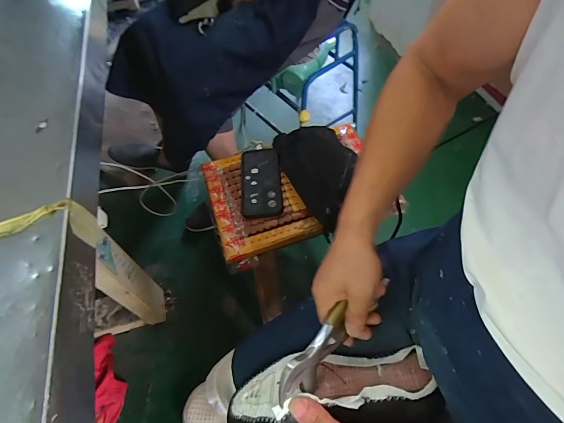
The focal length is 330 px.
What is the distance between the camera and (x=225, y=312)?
1020mm

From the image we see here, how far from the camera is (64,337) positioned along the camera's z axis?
29.0 centimetres

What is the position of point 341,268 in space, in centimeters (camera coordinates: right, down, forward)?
(6.5, 6.2, 35.9)

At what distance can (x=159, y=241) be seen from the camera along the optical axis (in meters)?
1.147

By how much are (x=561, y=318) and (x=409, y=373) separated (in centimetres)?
19.8

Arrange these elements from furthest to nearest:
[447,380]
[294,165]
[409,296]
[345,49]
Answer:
1. [345,49]
2. [294,165]
3. [409,296]
4. [447,380]

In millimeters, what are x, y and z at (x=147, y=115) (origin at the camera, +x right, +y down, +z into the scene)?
(-573, -407, 1400)

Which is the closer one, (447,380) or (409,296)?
(447,380)

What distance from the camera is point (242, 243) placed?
0.604 m

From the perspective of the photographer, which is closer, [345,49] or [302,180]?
[302,180]

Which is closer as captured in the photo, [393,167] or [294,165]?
[393,167]

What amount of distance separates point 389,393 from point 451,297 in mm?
125

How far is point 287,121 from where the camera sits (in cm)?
154.5

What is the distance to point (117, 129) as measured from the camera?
1345 millimetres

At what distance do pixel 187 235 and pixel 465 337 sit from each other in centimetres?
106.1

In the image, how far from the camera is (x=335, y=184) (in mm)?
722

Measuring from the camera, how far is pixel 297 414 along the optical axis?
13.15 inches

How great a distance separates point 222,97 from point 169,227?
53.8cm

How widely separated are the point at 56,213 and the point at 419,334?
1.381ft

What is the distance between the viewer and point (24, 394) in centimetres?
25.9

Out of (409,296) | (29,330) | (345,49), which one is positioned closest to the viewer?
(29,330)

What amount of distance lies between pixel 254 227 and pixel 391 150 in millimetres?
323

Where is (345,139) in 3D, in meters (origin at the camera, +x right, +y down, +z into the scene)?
(0.143, -0.163, 0.741)
